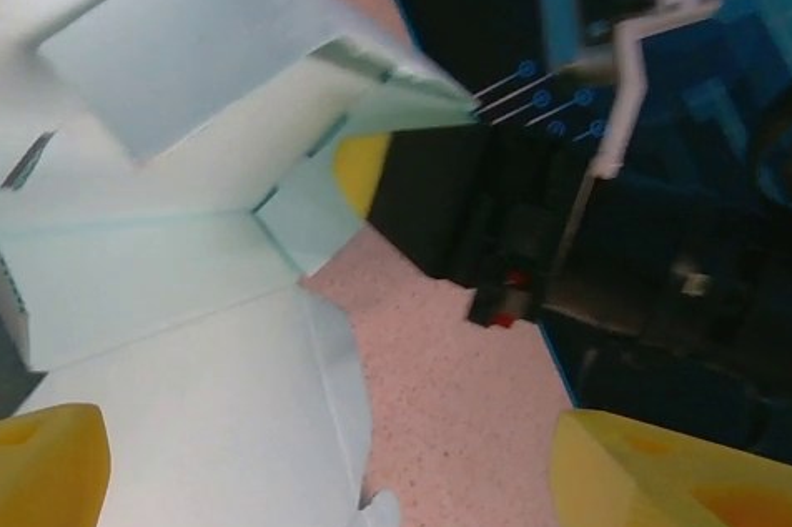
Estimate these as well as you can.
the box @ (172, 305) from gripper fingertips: 13.1 cm.
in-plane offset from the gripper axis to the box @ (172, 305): 5.2 cm to the left; 5.4 cm down.
